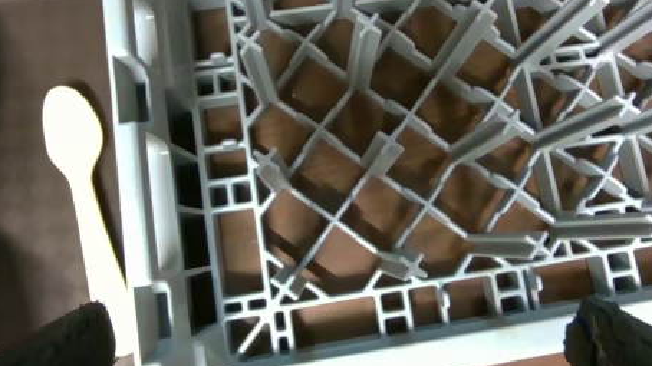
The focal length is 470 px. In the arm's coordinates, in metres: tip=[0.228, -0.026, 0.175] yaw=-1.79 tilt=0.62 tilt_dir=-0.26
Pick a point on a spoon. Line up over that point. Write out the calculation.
Spoon: at (73, 138)
Where the gripper would land: (327, 289)
Error right in the picture ≈ -0.151 m
Error up in the picture ≈ 0.086 m
Picture right, in the arm's axes = (cos(yaw), sin(yaw)) = (cos(-1.79), sin(-1.79)) = (-0.217, -0.976)
Picture up, in the arm's axes = (-sin(yaw), cos(yaw)) = (0.976, -0.217)
Move = error right × picture right + error up × picture up = -0.151 × (-0.217, -0.976) + 0.086 × (0.976, -0.217) = (0.117, 0.129) m
New position = tip + move = (0.228, -0.026) + (0.117, 0.129) = (0.345, 0.103) m
Length of the move = √(0.117² + 0.129²) = 0.174 m
Lined up before the move (within 0.02 m)? 0.174 ≥ 0.02, so no
